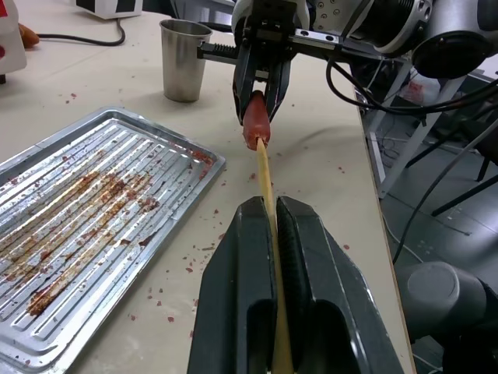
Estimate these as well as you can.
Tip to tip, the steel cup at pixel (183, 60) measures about 10.0 centimeters.
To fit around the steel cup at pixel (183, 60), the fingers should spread 5.2 centimeters.
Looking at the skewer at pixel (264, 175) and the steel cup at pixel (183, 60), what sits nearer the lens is the skewer.
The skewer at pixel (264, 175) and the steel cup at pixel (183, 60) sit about 27.6 centimeters from each other.
